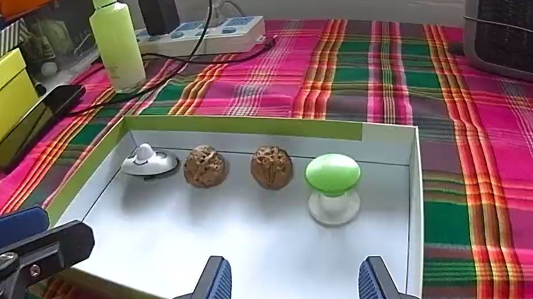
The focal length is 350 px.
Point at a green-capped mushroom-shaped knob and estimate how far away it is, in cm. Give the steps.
Position in the image: (330, 174)
Endpoints: (305, 175), (360, 175)
Size in the image = 360 - 305 = 55 px
Real size ≈ 3.2 cm
Depth = focal length × real size / size in the image = 350 × 3.2 / 55 = 20.4 cm
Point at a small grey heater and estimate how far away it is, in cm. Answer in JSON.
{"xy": [515, 2], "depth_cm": 27.4}
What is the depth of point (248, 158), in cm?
27.0
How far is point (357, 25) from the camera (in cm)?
46.7
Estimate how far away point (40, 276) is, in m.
0.112
